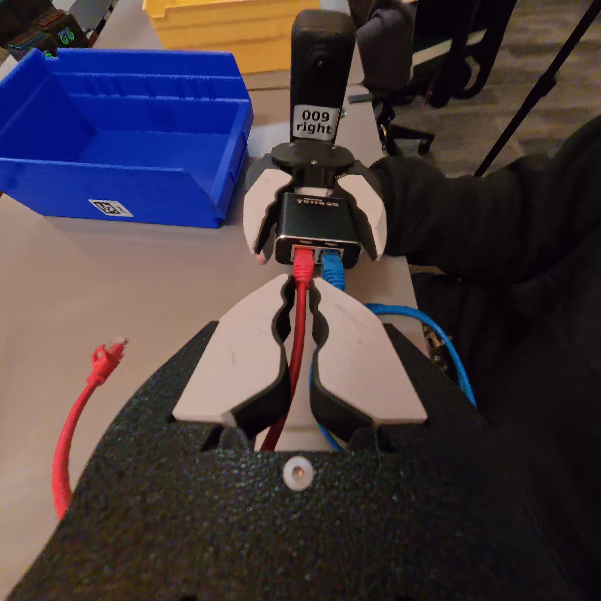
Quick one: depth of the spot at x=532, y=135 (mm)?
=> It's roughly 1438 mm from the lens.
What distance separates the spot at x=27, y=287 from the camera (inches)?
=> About 12.4 in.
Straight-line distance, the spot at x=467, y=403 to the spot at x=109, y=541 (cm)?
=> ~8.0 cm
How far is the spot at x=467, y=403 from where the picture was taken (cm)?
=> Roughly 6.7 cm.
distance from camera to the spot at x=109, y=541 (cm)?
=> Close to 4.1 cm.
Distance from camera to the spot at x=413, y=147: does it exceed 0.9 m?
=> yes
